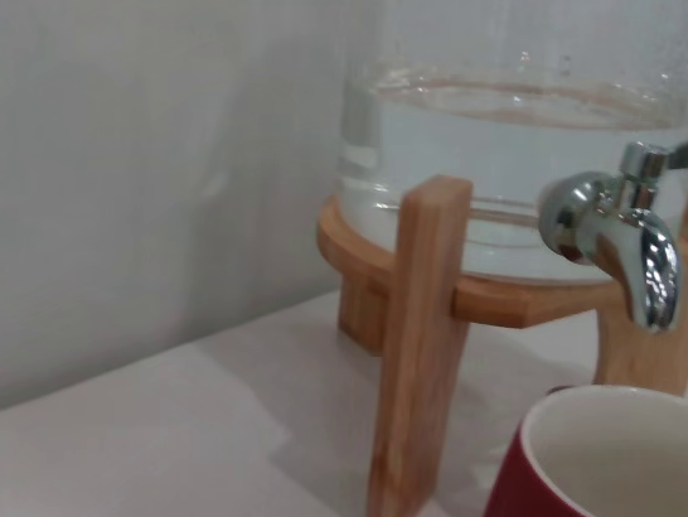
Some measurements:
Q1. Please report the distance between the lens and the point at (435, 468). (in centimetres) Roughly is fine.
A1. around 32 centimetres

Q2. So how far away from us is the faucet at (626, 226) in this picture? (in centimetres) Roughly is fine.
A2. around 25 centimetres

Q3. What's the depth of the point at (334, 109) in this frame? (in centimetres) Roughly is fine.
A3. around 46 centimetres

